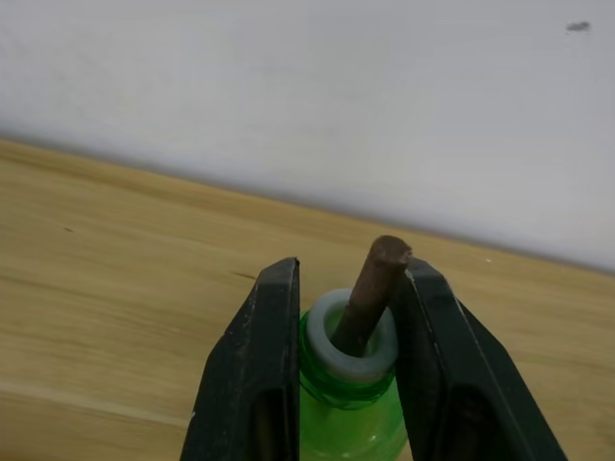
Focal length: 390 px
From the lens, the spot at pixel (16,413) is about 0.112 meters away.
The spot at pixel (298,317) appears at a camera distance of 0.072 meters.
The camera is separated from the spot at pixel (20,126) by 0.178 meters.
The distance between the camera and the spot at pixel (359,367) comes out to 0.078 meters.
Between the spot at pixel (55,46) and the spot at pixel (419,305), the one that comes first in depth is the spot at pixel (419,305).
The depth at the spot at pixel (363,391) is 0.080 meters.
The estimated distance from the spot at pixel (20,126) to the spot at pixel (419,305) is 0.196 meters.
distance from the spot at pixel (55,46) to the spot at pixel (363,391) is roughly 0.165 meters
